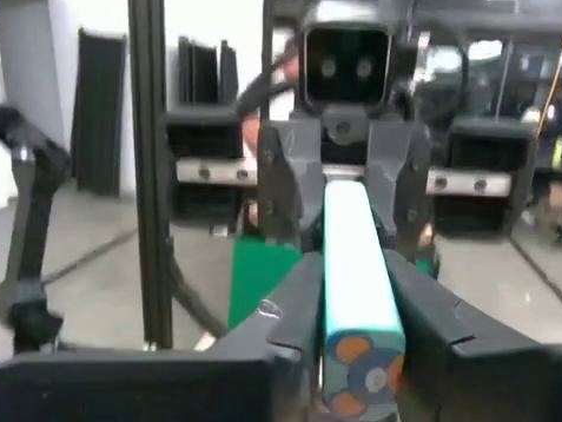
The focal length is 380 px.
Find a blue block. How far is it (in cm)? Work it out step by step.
Location: (364, 338)
Opposite edges: (325, 300), (394, 301)
Apparent size = √((394 - 325)² + (301 - 300)²) = 69 px
True size ≈ 1.4 cm
Depth = focal length × true size / apparent size = 380 × 1.4 / 69 = 7.7 cm
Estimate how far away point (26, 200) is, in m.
0.61
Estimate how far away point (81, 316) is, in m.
2.25
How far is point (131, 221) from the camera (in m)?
3.75
